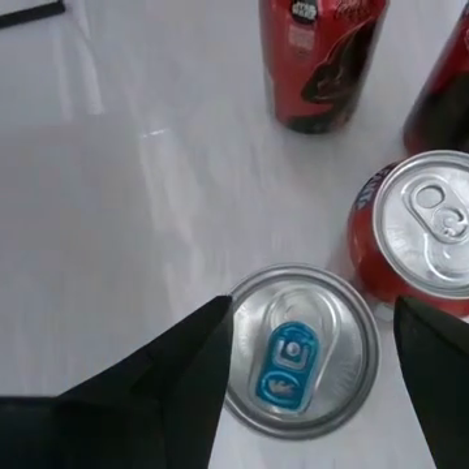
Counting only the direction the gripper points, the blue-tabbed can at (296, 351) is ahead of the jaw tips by 0.3 in.
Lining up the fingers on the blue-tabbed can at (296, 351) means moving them 0.1 in left and 0.7 in down.
